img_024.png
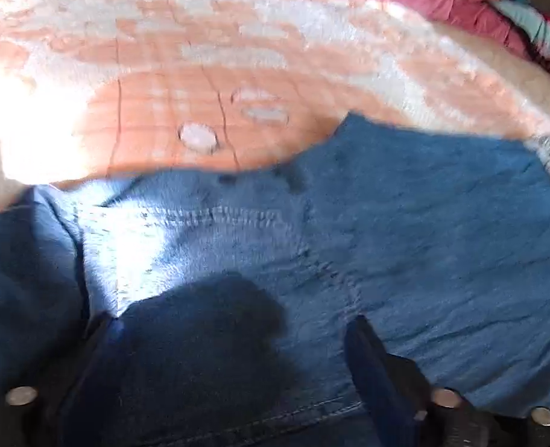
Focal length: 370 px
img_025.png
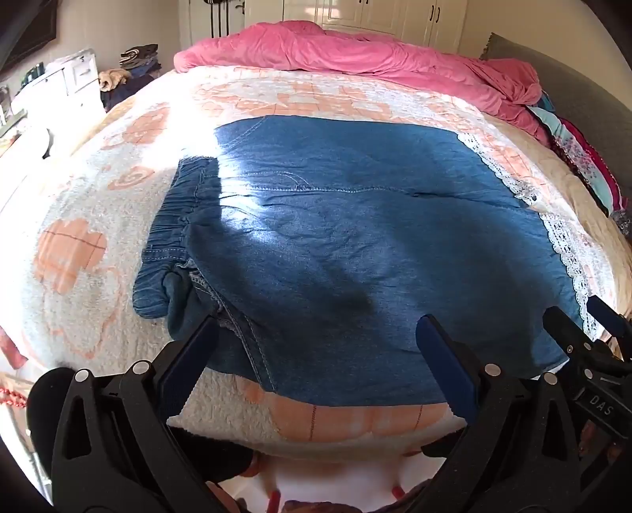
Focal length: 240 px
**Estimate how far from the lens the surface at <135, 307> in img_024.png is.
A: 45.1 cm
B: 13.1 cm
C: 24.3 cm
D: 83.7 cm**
B

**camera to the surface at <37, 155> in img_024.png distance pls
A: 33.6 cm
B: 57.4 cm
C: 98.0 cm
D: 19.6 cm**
D

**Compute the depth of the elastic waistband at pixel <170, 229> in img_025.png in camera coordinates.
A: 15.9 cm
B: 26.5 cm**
A

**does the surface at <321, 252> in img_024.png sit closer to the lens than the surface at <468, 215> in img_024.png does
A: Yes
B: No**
A

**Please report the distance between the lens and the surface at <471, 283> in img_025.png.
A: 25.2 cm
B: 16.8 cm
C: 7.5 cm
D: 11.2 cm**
B

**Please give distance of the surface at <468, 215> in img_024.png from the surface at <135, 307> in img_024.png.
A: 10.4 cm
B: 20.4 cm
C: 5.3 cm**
B

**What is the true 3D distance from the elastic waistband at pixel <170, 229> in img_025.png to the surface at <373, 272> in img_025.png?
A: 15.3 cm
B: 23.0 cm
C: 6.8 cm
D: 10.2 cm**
A

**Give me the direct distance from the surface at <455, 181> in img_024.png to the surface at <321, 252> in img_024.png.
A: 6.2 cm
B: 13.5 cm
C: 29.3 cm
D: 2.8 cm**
B

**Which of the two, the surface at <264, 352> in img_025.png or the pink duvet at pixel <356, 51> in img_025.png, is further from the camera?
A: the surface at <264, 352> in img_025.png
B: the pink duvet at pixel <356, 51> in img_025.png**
B

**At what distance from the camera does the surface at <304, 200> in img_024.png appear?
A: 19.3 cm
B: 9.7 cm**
A

